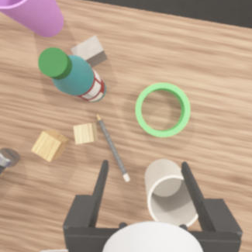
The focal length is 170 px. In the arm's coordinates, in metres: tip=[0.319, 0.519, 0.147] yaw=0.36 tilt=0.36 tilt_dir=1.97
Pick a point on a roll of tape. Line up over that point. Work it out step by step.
Roll of tape: at (182, 103)
Spot straight below the gripper: (141, 145)
Error right in the picture ≈ 0.071 m
Error up in the picture ≈ 0.078 m
Picture right, in the arm's axes = (cos(yaw), sin(yaw)) = (cos(0.36), sin(0.36)) = (0.936, 0.352)
Picture up, in the arm's axes = (-sin(yaw), cos(yaw)) = (-0.352, 0.936)
Move = error right · picture right + error up · picture up = 0.071 · (0.936, 0.352) + 0.078 · (-0.352, 0.936) = (0.039, 0.098) m
Target = tip + move = (0.319, 0.519) + (0.039, 0.098) = (0.358, 0.617) m
Distance to move = √(0.039² + 0.098²) = 0.105 m
Lined up before the move (within 0.02 m)? 0.105 ≥ 0.02, so no
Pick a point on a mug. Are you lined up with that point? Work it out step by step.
Mug: at (168, 194)
Spot straight below the gripper: (141, 145)
Error right in the picture ≈ 0.049 m
Error up in the picture ≈ -0.085 m
Picture right, in the arm's axes = (cos(yaw), sin(yaw)) = (cos(0.36), sin(0.36)) = (0.936, 0.352)
Picture up, in the arm's axes = (-sin(yaw), cos(yaw)) = (-0.352, 0.936)
Move = error right · picture right + error up · picture up = 0.049 · (0.936, 0.352) + (-0.085) · (-0.352, 0.936) = (0.076, -0.062) m
Target = tip + move = (0.319, 0.519) + (0.076, -0.062) = (0.395, 0.457) m
Distance to move = √(0.076² + (-0.062)²) = 0.098 m
Lined up (within 0.02 m)? 0.098 ≥ 0.02, so no
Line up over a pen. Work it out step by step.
Pen: at (112, 148)
Spot straight below the gripper: (141, 145)
Error right in the picture ≈ -0.052 m
Error up in the picture ≈ -0.005 m
Picture right, in the arm's axes = (cos(yaw), sin(yaw)) = (cos(0.36), sin(0.36)) = (0.936, 0.352)
Picture up, in the arm's axes = (-sin(yaw), cos(yaw)) = (-0.352, 0.936)
Move = error right · picture right + error up · picture up = -0.052 · (0.936, 0.352) + (-0.005) · (-0.352, 0.936) = (-0.047, -0.023) m
Target = tip + move = (0.319, 0.519) + (-0.047, -0.023) = (0.272, 0.496) m
Distance to move = √((-0.047)² + (-0.023)²) = 0.052 m
Lined up before the move (within 0.02 m)? 0.052 ≥ 0.02, so no
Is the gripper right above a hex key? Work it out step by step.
Hex key: at (51, 250)
Spot straight below the gripper: (141, 145)
Error right in the picture ≈ -0.162 m
Error up in the picture ≈ -0.194 m
Picture right, in the arm's axes = (cos(yaw), sin(yaw)) = (cos(0.36), sin(0.36)) = (0.936, 0.352)
Picture up, in the arm's axes = (-sin(yaw), cos(yaw)) = (-0.352, 0.936)
Move = error right · picture right + error up · picture up = -0.162 · (0.936, 0.352) + (-0.194) · (-0.352, 0.936) = (-0.083, -0.239) m
Target = tip + move = (0.319, 0.519) + (-0.083, -0.239) = (0.236, 0.280) m
Distance to move = √((-0.083)² + (-0.239)²) = 0.253 m
Lined up (within 0.02 m)? 0.253 ≥ 0.02, so no
